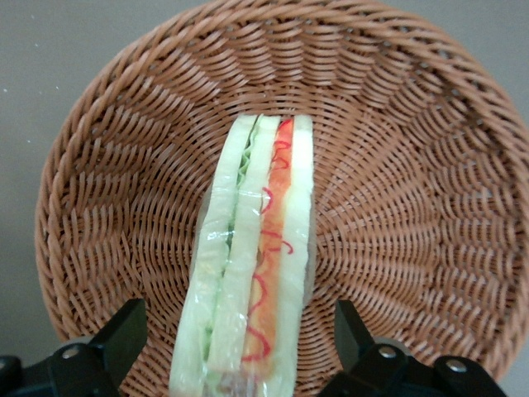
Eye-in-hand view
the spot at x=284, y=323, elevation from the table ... 0.112 meters
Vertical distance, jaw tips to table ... 0.077 meters
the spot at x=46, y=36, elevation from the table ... 0.000 meters
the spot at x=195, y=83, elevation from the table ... 0.026 meters
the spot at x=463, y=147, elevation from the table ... 0.039 meters
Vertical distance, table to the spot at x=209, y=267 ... 0.100 meters
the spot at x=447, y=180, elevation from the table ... 0.021 meters
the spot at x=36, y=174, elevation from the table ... 0.000 meters
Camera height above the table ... 0.229 meters
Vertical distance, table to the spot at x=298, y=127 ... 0.042 meters
